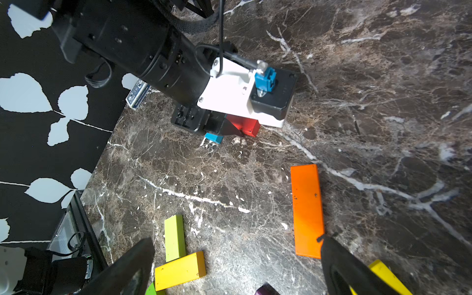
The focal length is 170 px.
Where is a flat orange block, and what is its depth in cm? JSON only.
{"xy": [306, 209], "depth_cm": 17.9}
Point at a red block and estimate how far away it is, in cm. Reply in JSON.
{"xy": [246, 125], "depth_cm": 25.0}
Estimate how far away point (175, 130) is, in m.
0.371
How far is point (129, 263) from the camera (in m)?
0.075
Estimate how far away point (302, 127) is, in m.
0.222
